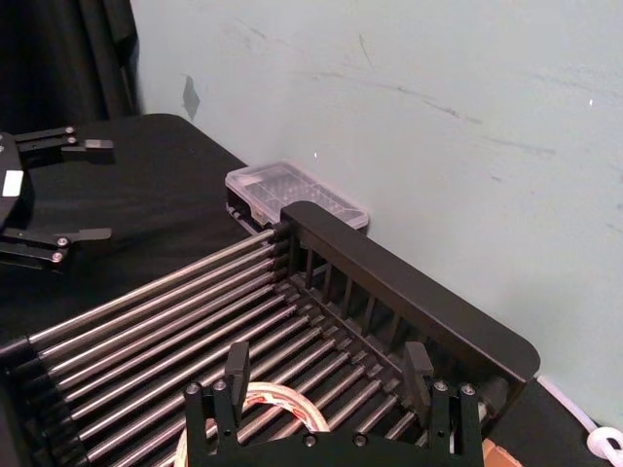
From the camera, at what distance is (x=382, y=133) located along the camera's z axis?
358 mm

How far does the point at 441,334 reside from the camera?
0.790 feet

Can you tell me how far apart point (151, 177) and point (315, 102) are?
272 millimetres

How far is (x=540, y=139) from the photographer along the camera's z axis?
0.251 meters

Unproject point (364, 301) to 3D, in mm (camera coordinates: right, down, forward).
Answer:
(42, 51, 319)

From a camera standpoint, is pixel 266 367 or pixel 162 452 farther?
pixel 266 367

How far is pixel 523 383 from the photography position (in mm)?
206

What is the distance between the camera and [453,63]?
280mm

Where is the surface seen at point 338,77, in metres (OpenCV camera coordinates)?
(0.024, -0.160, 0.378)

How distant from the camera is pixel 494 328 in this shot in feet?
0.774

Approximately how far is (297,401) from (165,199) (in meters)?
0.344

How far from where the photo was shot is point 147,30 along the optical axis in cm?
73.7

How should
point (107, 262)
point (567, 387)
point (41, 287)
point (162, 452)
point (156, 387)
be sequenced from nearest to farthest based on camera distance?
point (162, 452), point (156, 387), point (567, 387), point (41, 287), point (107, 262)

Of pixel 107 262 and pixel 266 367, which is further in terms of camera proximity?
pixel 107 262

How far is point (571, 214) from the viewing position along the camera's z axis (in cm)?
25.2

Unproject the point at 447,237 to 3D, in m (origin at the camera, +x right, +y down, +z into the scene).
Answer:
(0.119, -0.001, 0.341)

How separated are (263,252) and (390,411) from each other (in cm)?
15.9

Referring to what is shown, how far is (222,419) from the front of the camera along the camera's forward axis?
142 millimetres

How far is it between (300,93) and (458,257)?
25.0 centimetres

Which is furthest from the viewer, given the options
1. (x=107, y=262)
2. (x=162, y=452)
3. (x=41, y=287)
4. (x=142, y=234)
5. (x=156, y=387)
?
(x=142, y=234)

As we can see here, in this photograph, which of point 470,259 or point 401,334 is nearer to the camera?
point 401,334

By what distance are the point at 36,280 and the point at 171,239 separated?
13.2cm

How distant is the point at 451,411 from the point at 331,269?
0.582ft
